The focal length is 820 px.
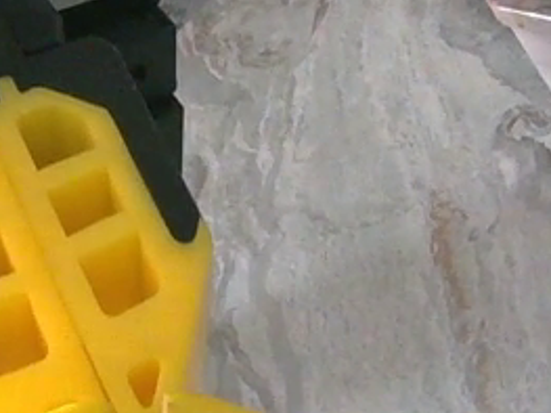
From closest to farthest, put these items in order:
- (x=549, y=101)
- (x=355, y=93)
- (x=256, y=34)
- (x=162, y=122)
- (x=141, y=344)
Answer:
1. (x=141, y=344)
2. (x=162, y=122)
3. (x=549, y=101)
4. (x=355, y=93)
5. (x=256, y=34)

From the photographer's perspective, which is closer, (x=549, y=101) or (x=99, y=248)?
(x=99, y=248)

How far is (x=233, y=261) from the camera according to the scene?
0.511 metres

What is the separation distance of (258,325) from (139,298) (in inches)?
13.81

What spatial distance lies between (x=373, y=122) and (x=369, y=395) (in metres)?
0.166

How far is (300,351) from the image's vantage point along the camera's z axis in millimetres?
452

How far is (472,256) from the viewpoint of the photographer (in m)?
0.427

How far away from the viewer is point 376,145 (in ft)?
1.626

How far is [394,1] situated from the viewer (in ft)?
1.798

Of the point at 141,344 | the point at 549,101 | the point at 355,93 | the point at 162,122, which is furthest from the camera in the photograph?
the point at 355,93

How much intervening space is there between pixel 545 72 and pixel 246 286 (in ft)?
0.661

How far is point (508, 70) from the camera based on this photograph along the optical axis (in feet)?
1.545

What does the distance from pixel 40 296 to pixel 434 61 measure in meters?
0.420

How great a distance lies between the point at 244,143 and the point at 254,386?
17.5cm

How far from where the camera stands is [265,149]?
1.790 ft

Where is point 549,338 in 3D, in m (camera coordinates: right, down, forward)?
(0.116, 0.056, 0.387)

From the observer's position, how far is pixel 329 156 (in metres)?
0.511

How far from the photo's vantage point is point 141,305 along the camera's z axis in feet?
0.390

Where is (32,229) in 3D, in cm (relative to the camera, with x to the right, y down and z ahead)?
(-3.6, 0.4, 11.8)

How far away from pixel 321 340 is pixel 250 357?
0.044m

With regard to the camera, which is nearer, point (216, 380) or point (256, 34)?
point (216, 380)

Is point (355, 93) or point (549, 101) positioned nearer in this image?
point (549, 101)

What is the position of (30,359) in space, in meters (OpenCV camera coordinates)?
(-0.037, 0.023, 0.121)
